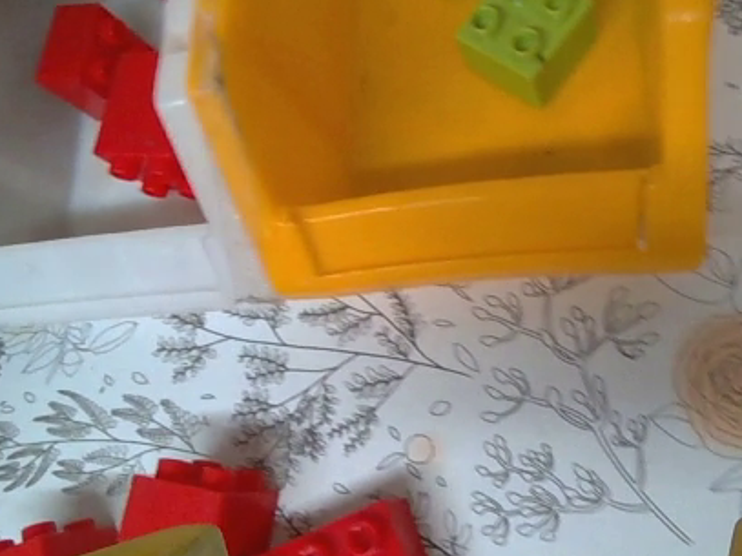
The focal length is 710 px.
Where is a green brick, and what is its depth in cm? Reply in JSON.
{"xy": [531, 30], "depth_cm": 21.3}
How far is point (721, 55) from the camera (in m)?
0.22
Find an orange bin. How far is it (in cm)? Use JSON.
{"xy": [381, 170], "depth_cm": 23.9}
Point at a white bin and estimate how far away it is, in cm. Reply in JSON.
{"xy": [13, 225], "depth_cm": 25.0}
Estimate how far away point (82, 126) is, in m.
0.28
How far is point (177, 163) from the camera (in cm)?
23.1
